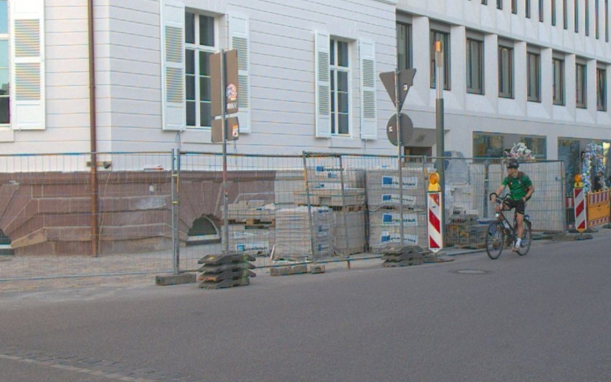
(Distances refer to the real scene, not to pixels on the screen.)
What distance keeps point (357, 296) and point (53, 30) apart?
11.4 m

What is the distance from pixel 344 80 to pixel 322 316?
17.9m

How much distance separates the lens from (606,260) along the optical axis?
18073 millimetres

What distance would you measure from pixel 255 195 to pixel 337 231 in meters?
4.59

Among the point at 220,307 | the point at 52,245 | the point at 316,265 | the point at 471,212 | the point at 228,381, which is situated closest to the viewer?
the point at 228,381

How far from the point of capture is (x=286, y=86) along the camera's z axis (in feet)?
85.7

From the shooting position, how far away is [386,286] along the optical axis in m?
14.3

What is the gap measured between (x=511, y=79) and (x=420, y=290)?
86.2 ft

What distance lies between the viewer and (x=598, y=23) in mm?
46297

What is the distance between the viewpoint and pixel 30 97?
21719mm

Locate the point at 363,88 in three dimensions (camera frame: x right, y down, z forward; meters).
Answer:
(1.67, -2.79, 28.87)

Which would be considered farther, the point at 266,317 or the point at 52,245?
the point at 52,245

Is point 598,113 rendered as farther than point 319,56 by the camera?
Yes

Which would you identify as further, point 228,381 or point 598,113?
point 598,113

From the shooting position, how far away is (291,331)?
1041 centimetres

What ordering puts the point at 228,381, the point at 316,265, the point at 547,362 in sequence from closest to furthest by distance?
the point at 228,381 → the point at 547,362 → the point at 316,265

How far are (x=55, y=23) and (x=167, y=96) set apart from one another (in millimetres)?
2731

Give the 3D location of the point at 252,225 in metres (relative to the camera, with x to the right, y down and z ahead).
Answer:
(-1.07, 0.67, 20.79)

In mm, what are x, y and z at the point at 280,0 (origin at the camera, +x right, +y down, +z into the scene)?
(-635, -4660, 25954)

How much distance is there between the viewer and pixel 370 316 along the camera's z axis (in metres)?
11.5

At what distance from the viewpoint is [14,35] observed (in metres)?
21.7

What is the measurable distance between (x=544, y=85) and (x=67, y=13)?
961 inches

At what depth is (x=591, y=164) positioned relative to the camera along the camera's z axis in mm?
44943
